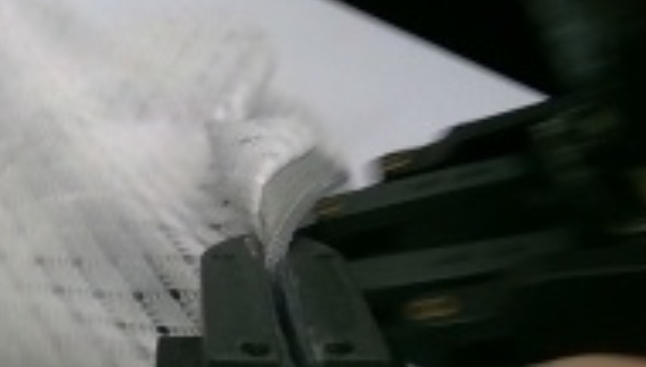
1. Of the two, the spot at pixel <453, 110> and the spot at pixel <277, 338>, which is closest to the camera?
The spot at pixel <277, 338>
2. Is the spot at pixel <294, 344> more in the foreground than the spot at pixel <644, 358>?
Yep
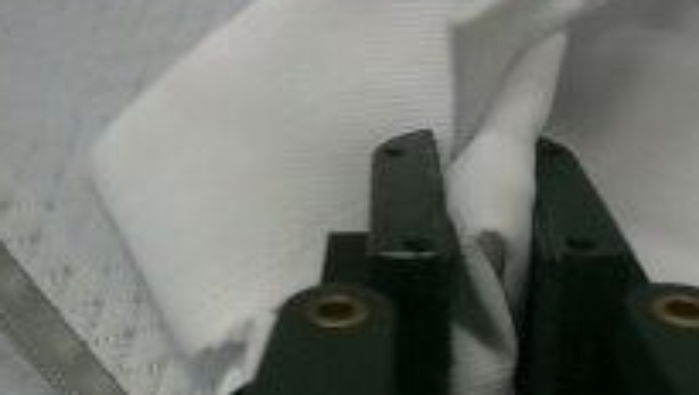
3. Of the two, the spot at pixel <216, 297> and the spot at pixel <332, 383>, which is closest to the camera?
The spot at pixel <332, 383>
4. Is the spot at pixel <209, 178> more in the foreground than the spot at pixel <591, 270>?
Nope
